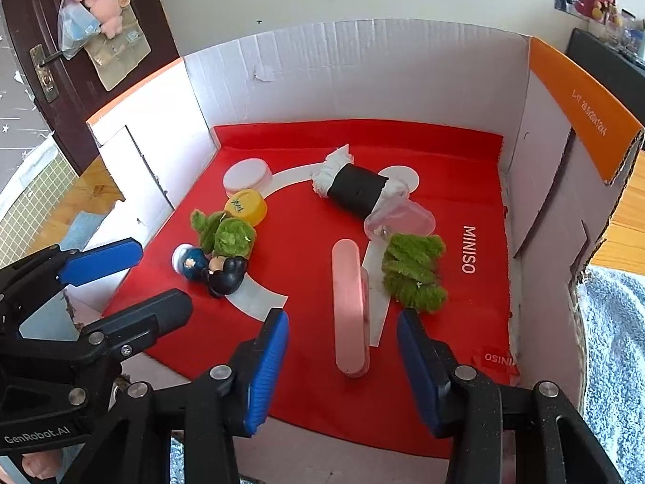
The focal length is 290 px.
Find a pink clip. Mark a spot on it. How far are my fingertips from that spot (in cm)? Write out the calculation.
Where the fingertips would meet: pixel (343, 324), depth: about 12.9 cm
Pink clip: pixel (349, 276), depth: about 12.7 cm
Forward = object depth - fingertip depth = 12.7 - 12.9 = -0.2 cm
Right of the fingertips: about 0.2 cm
Down from the fingertips: about -2.2 cm
Total distance = sqrt(forward^2 + right^2 + down^2) = sqrt((-0.2)^2 + 0.2^2 + (-2.2)^2) = 2.2 cm
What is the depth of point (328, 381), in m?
0.12
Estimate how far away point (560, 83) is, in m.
0.09
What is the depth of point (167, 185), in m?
0.21
